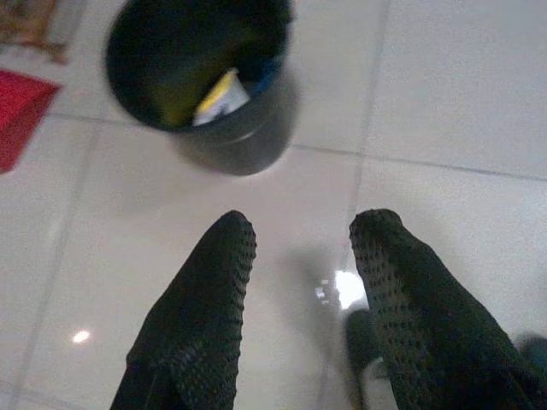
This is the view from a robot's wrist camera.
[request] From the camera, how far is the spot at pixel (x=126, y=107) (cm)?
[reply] 43.8 cm
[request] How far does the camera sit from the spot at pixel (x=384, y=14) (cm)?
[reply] 65.3 cm
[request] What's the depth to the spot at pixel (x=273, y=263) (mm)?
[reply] 599 mm
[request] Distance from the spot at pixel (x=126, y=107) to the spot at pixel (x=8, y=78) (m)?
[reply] 0.554 m
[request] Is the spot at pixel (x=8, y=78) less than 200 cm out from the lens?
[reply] Yes
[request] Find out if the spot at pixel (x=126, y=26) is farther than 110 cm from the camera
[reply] No
